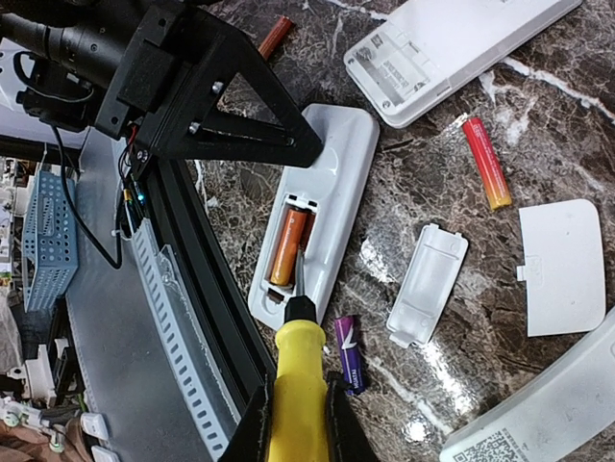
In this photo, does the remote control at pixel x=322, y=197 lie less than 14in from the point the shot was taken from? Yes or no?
Yes.
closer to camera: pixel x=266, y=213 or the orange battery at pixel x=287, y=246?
I'd say the orange battery at pixel x=287, y=246.
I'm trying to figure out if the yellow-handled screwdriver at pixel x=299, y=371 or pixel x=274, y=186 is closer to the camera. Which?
Pretty sure it's the yellow-handled screwdriver at pixel x=299, y=371.
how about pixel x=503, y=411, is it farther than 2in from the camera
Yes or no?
Yes.
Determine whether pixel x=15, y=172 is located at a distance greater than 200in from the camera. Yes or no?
No.
